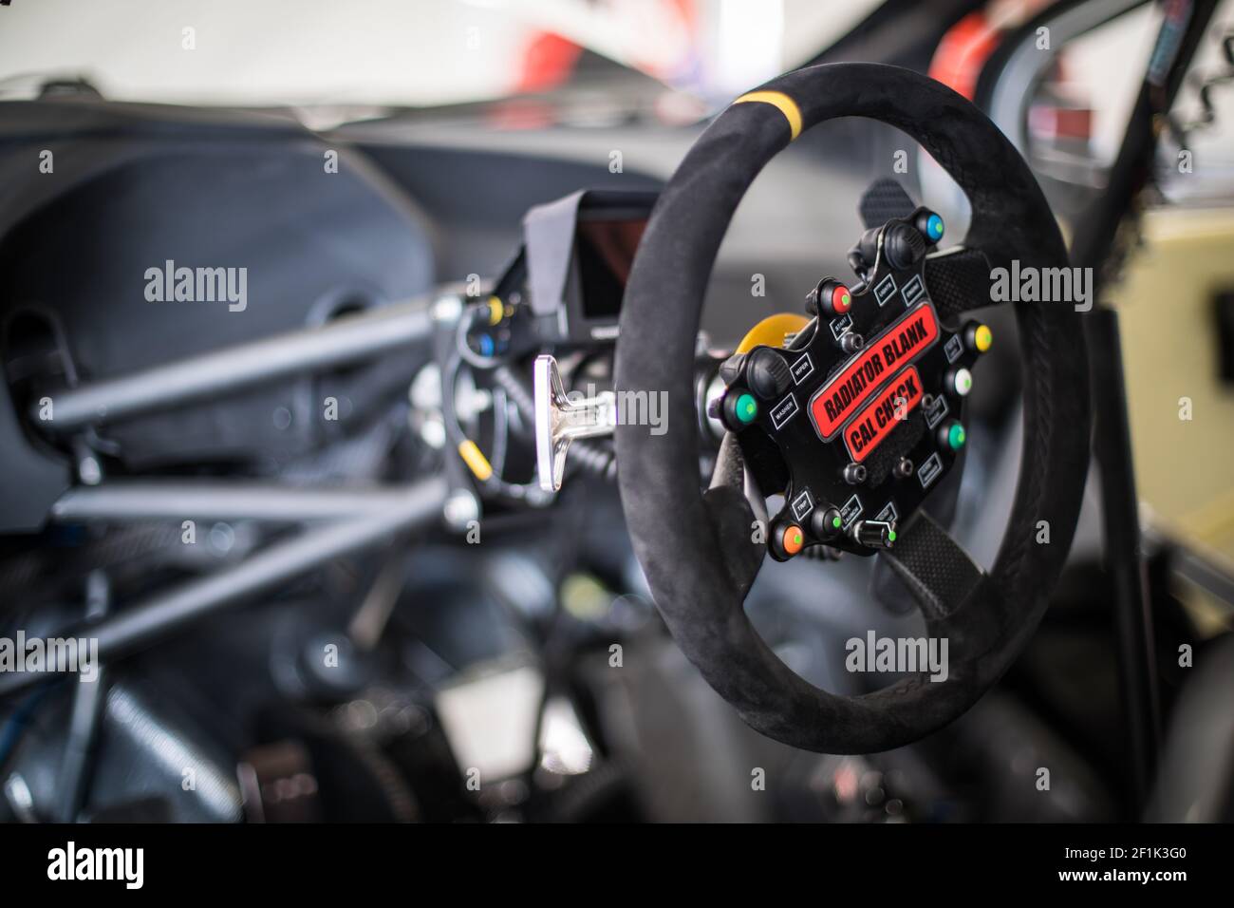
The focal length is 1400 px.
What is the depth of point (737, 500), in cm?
64.1
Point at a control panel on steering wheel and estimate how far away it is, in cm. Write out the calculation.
Location: (855, 398)
Edges: (786, 558), (929, 210)
Size in pixels = sqrt((929 - 786)**2 + (558 - 210)**2) = 376 px
Physical size ~ 18.5 cm
Depth = focal length * physical size / size in pixels = 1400 * 18.5 / 376 = 68.9 cm
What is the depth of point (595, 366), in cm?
81.6
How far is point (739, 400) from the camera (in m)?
0.64
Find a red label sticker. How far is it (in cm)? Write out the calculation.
Location: (871, 369)
Edges: (814, 424), (933, 312)
Size in pixels = sqrt((933 - 814)**2 + (424 - 312)**2) = 163 px
Physical size ~ 8.1 cm
Depth = focal length * physical size / size in pixels = 1400 * 8.1 / 163 = 69.6 cm
